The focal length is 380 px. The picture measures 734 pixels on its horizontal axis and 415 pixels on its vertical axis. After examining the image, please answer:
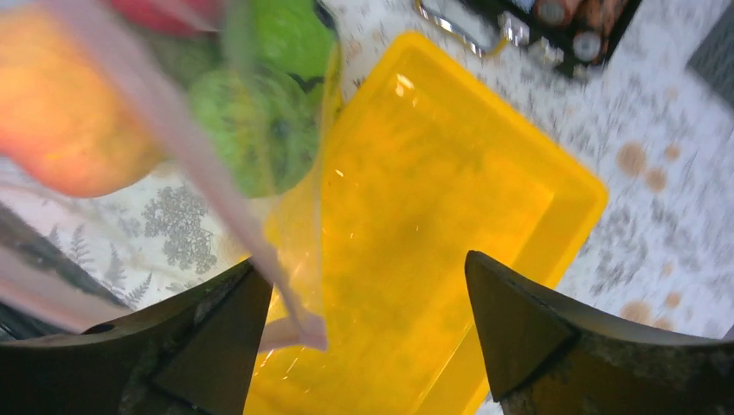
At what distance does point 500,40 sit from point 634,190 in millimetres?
234

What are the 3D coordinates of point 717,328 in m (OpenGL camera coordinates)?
(0.421, -0.142, -0.450)

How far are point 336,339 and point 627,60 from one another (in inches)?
17.41

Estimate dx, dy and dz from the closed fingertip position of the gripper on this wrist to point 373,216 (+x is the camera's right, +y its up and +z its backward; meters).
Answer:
(0.004, 0.013, -0.223)

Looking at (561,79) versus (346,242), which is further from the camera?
(561,79)

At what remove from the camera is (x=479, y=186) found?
0.389m

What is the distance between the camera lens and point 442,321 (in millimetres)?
388

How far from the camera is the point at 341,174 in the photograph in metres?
0.365

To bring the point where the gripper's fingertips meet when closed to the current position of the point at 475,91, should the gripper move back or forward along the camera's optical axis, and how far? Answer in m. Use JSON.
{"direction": "forward", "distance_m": 0.174}

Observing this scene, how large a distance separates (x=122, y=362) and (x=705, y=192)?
58.3 centimetres

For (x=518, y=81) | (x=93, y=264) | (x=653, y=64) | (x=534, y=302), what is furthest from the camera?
(x=653, y=64)

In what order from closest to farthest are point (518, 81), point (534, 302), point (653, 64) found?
point (534, 302) < point (518, 81) < point (653, 64)

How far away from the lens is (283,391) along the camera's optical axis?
0.363 meters

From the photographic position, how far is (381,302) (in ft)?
1.236

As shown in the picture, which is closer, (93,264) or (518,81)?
(93,264)

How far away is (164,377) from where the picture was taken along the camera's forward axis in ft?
0.237

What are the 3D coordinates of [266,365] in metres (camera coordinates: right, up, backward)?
(-0.101, -0.148, -0.360)

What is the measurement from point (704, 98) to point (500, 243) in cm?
30.9

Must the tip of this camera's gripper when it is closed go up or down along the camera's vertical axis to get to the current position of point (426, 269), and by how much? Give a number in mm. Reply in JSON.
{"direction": "down", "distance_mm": 41}

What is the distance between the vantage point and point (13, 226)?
32.2 centimetres

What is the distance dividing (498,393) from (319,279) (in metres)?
0.261

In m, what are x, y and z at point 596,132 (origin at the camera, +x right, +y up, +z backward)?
(0.252, 0.088, -0.414)

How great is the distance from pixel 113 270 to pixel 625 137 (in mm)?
546

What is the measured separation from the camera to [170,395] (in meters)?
0.074

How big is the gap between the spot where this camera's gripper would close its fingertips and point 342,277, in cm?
22.7

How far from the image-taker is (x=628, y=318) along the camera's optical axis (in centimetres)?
42.9

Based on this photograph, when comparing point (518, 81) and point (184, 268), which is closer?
point (184, 268)
